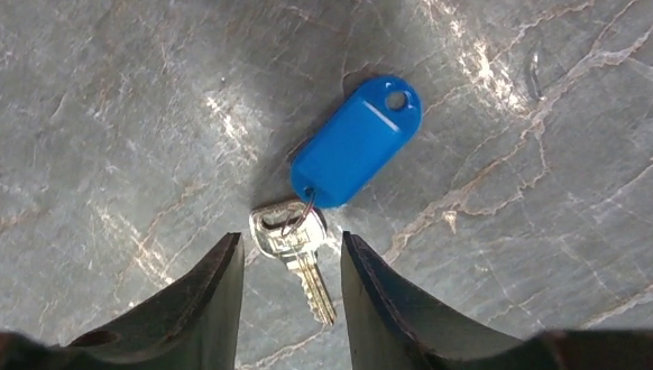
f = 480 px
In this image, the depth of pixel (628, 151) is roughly 149 mm.
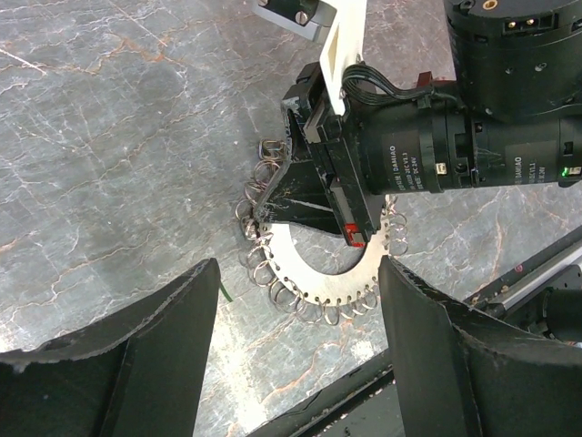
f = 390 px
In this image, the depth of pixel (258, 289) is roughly 316 mm.
